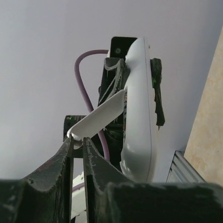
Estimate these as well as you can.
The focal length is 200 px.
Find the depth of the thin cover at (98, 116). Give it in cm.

Maybe 19.7 cm.

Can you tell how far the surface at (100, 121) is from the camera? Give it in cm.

Approximately 19.9 cm.

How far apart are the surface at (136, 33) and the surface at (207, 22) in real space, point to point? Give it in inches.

Roughly 8.2 in in a straight line.

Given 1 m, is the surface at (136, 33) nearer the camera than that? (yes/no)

Yes

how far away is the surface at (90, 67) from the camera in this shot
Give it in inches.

Roughly 25.7 in.

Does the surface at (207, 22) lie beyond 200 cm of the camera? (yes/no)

No

